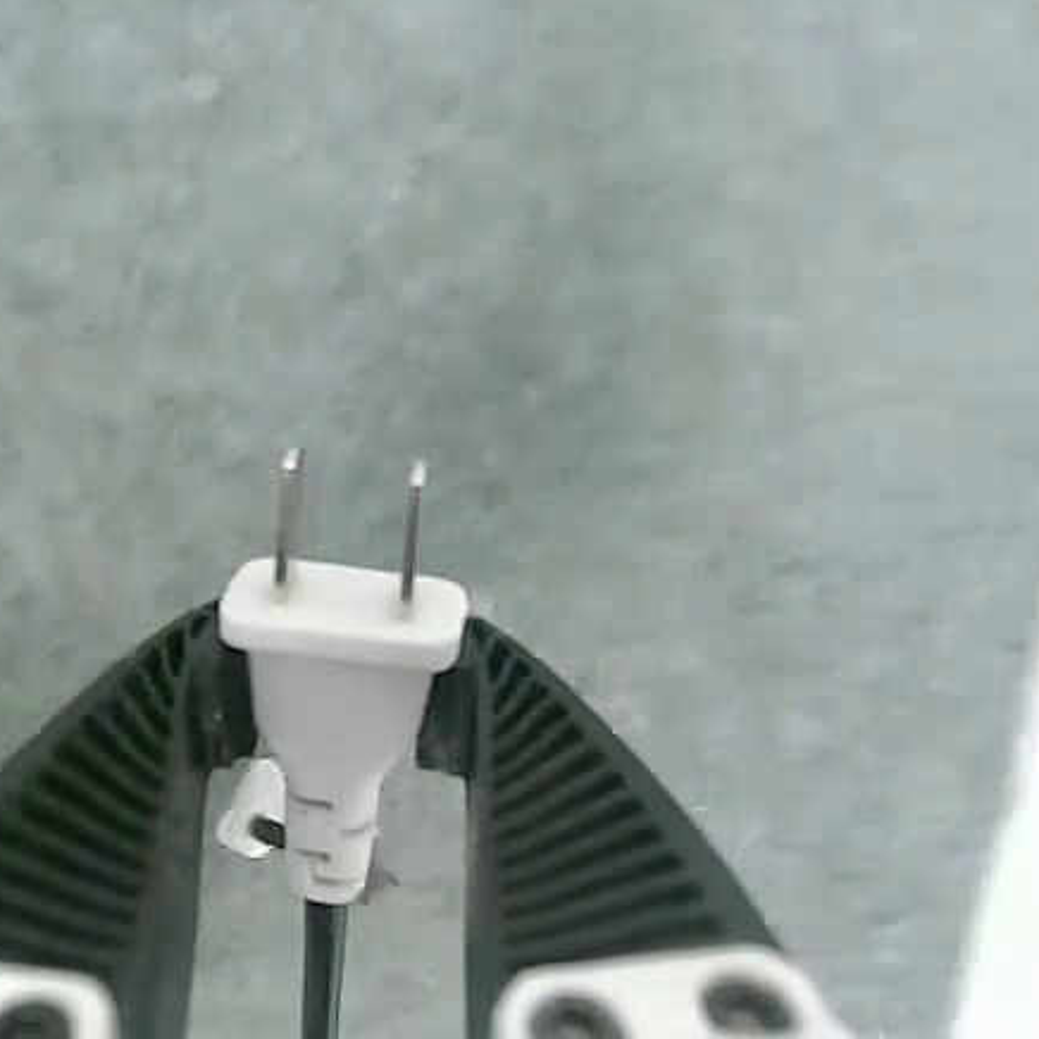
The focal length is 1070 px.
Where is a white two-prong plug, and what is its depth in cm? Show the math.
Pixel: (349, 644)
Opposite edges: (219, 624), (425, 706)
Size in the image = √((425 - 219)² + (706 - 624)²) = 222 px
Physical size ≈ 2.5 cm
Depth = focal length × physical size / size in the image = 1070 × 2.5 / 222 = 12.0 cm
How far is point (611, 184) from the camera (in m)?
0.334
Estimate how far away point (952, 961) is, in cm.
40.0
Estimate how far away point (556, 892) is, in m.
0.089
